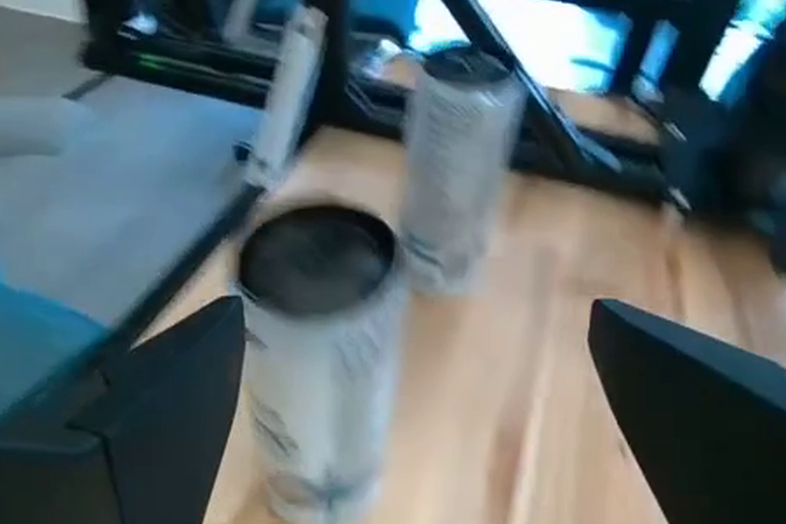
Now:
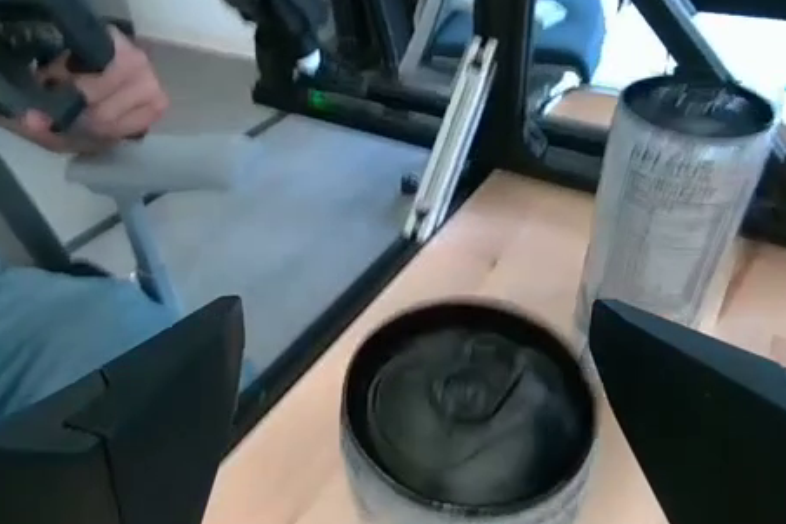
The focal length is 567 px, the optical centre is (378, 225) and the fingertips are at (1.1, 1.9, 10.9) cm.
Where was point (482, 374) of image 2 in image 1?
[328, 246]
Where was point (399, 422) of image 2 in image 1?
[277, 279]
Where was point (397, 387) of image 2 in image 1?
[274, 261]
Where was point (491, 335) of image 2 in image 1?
[333, 222]
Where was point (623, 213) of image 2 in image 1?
[426, 152]
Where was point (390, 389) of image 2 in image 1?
[270, 262]
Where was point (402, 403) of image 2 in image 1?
[279, 268]
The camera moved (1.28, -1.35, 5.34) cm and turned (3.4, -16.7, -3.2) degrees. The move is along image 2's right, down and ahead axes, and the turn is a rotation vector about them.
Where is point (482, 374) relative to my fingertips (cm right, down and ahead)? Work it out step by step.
Match in image 1: (328, 246)
Lens distortion: small
With the camera's turn undone = (328, 246) rotated by (-3.4, 16.7, 3.2) degrees = (493, 282)
Shift in y = 282 − 374 = -92 px
Pixels from centre = 282 − 225 = 57 px
Depth = (focal length × move down − pixels from centre × move ahead) ÷ shift = (567 × (-1.35) − 57 × 5.34) ÷ (-92) = (-765.45 − 304.38) ÷ (-92) = -1069.83 ÷ (-92) = 11.6 cm
Right of the camera = (x − centre x) × depth ÷ focal length = (482 − 378) × 11.6 ÷ 567 = 2.1 cm
Down from the camera = (y − centre y) × depth ÷ focal length = (374 − 225) × 11.6 ÷ 567 = 3.0 cm
Offset = (right, down, depth) − fingertips = (2.1, 3.0, 11.6) − (1.1, 1.9, 10.9) = (1.0, 1.1, 0.7) cm
Between the fingers? maybe
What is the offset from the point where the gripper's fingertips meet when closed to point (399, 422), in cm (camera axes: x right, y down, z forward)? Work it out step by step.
Match in image 1: (277, 279)
Lens distortion: small
With the camera's turn undone = (277, 279) rotated by (-3.4, 16.7, 3.2) degrees = (440, 312)
Shift in y = 312 − 422 = -110 px
Pixels from centre = 312 − 225 = 87 px
Depth = (focal length × move down − pixels from centre × move ahead) ÷ shift = (567 × (-1.35) − 87 × 5.34) ÷ (-110) = (-765.45 − 464.58) ÷ (-110) = -1230.03 ÷ (-110) = 11.2 cm
Right of the camera = (x − centre x) × depth ÷ focal length = (399 − 378) × 11.2 ÷ 567 = 0.4 cm
Down from the camera = (y − centre y) × depth ÷ focal length = (422 − 225) × 11.2 ÷ 567 = 3.9 cm
Offset = (right, down, depth) − fingertips = (0.4, 3.9, 11.2) − (1.1, 1.9, 10.9) = (-0.7, 2.0, 0.3) cm
Between the fingers? no
